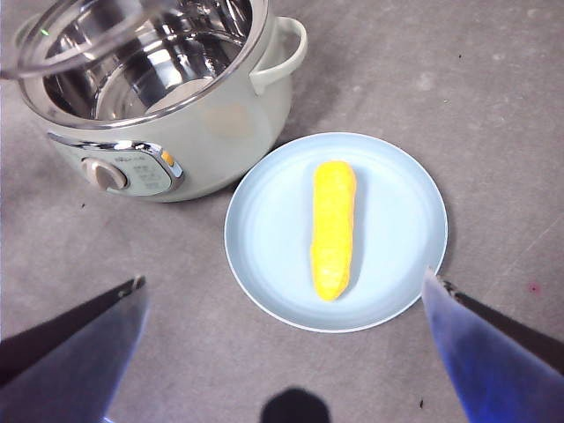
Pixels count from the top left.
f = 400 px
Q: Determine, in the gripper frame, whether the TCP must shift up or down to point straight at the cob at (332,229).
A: Down.
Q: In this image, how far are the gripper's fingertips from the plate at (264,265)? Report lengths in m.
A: approx 0.24m
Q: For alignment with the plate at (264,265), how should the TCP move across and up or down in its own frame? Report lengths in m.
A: Left: 0.02m, then down: 0.11m.
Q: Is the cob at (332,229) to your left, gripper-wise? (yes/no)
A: no
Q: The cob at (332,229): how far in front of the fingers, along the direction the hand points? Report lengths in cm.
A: 20cm.
